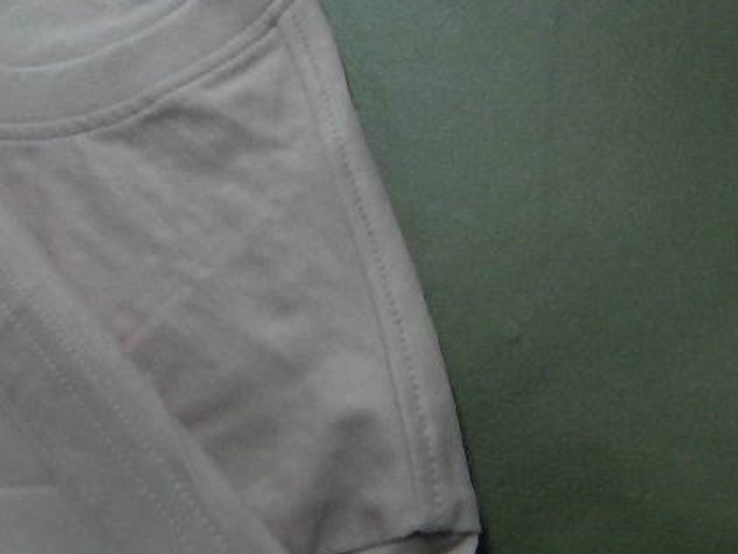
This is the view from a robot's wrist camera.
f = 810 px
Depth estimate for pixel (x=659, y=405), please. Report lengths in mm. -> About 175 mm
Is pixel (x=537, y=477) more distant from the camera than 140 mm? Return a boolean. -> True
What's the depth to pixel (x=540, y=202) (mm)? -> About 186 mm
